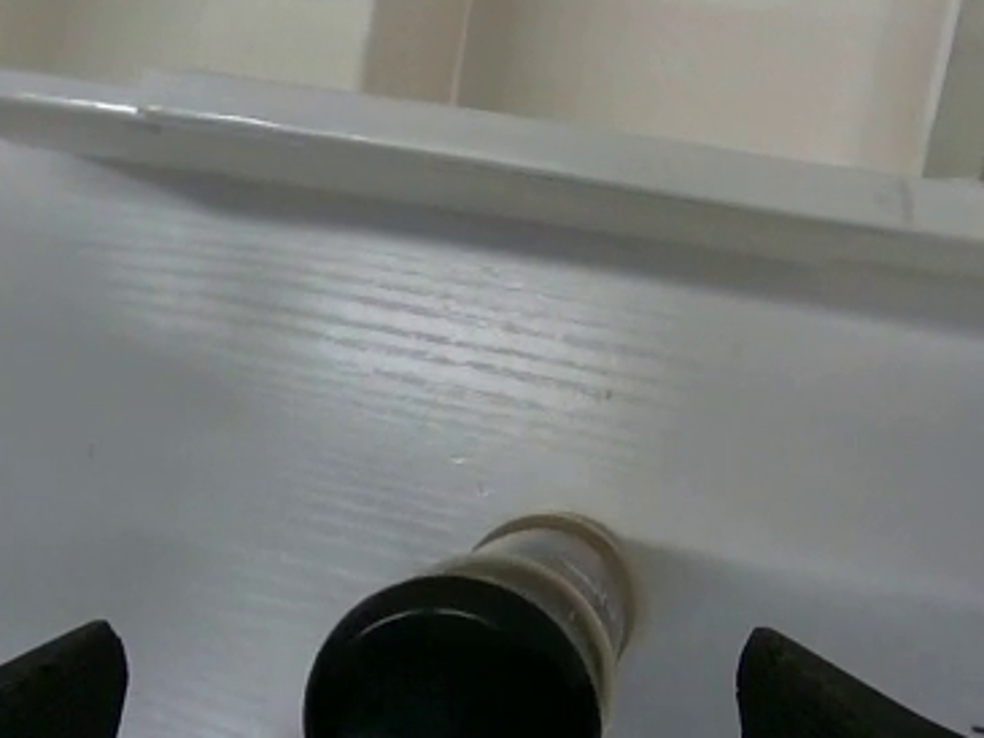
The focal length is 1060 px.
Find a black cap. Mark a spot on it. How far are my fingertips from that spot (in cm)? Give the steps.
Where the fingertips would meet: at (427, 651), depth ≈ 14.9 cm
Black cap: at (454, 709), depth ≈ 13.7 cm
Ahead = object depth - fingertip depth = 13.7 - 14.9 = -1.2 cm
Right of the fingertips ≈ 0.4 cm
Down from the fingertips ≈ 0.6 cm
Straight-line distance = √(ahead² + right² + down²) = √((-1.2)² + 0.4² + 0.6²) = 1.4 cm
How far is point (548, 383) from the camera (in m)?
0.235
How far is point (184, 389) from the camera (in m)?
0.254
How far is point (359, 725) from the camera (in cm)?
14.0
